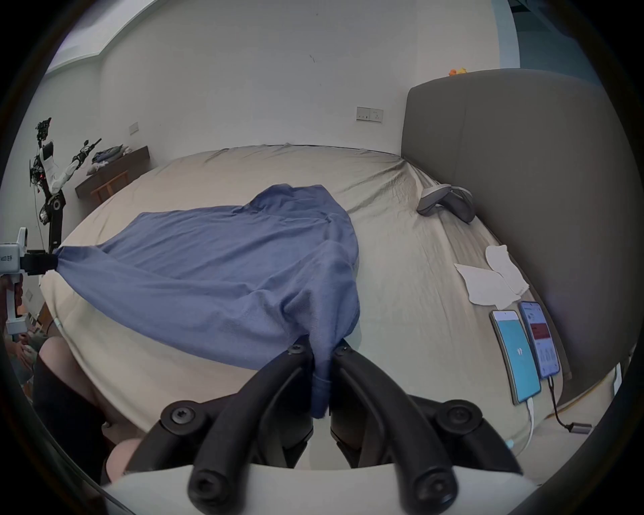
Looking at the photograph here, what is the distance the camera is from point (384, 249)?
1.073 ft

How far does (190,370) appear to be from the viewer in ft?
0.529

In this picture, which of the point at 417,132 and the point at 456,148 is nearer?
the point at 456,148

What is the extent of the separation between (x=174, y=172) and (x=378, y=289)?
123.5cm

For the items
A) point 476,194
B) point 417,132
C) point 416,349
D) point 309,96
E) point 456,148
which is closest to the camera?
point 416,349

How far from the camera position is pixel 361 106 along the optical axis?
0.974 meters

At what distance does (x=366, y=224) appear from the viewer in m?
0.387

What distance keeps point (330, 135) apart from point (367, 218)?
1045 millimetres

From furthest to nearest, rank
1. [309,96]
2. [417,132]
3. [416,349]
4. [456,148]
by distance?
[309,96] → [417,132] → [456,148] → [416,349]

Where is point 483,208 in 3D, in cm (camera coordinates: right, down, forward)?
(46.1, -14.0, 40.4)

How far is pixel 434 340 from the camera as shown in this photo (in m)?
0.199

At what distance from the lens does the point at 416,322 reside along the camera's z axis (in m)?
0.220

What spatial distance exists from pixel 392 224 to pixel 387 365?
0.299m

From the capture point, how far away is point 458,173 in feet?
1.678

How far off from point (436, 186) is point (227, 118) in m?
1.444

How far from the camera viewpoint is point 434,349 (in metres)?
0.190

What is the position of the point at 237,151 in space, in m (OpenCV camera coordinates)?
(-0.577, -0.730, 1.089)

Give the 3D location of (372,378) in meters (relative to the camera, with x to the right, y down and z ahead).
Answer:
(0.020, 0.047, 0.063)

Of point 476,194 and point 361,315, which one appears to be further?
point 476,194

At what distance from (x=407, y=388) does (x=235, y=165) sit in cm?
101.5

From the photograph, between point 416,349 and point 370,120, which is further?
point 370,120

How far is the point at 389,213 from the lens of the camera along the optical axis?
434mm

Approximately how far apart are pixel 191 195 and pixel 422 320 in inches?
28.49
